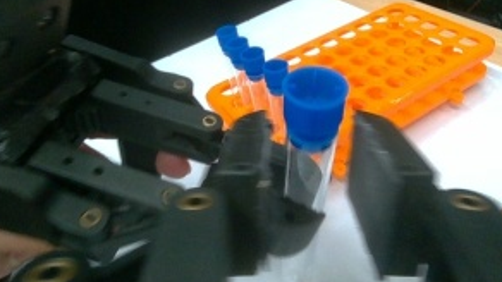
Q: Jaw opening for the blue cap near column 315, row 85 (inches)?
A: Approximately 0.6 inches.
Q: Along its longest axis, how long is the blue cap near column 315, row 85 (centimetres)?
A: 2.1 centimetres.
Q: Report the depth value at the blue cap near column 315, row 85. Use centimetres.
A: The blue cap near column 315, row 85 sits about 9.5 centimetres away.
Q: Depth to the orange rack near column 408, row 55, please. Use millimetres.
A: The orange rack near column 408, row 55 sits about 332 millimetres away.
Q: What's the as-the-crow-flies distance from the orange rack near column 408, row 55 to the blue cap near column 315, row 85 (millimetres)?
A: About 266 millimetres apart.
